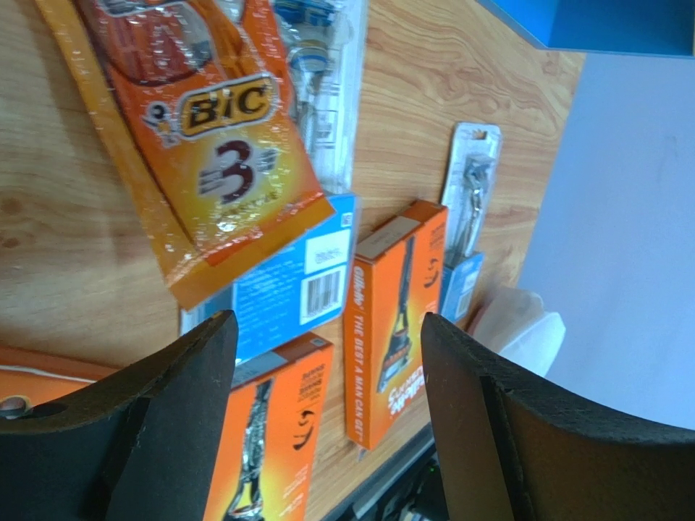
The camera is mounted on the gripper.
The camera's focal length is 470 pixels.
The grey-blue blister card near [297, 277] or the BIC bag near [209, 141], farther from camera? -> the grey-blue blister card
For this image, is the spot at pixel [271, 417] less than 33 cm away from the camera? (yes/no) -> yes
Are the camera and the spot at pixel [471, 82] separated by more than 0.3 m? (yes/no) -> yes
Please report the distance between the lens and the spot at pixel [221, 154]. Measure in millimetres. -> roughly 153 mm
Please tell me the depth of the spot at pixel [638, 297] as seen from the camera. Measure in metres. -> roughly 0.690 m
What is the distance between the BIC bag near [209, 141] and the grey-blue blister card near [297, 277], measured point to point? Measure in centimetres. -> roughly 8.9 cm
